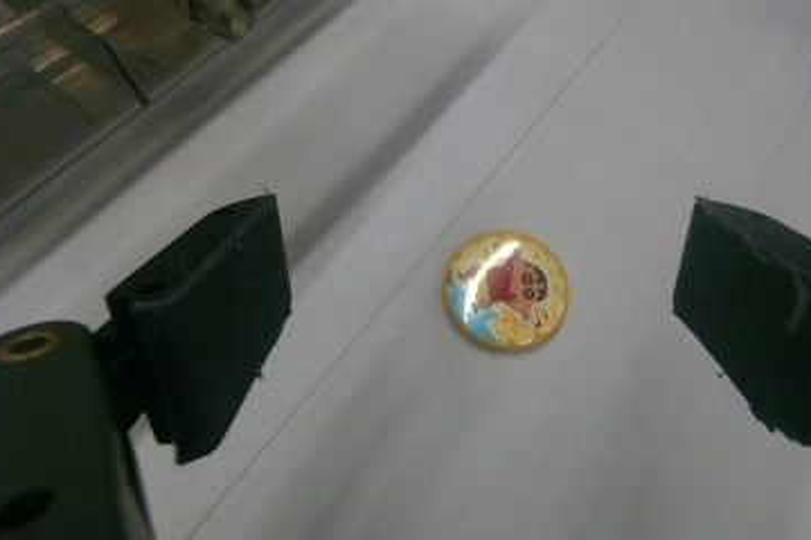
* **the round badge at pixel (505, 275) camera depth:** 17.1 centimetres
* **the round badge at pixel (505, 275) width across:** 4.3 centimetres
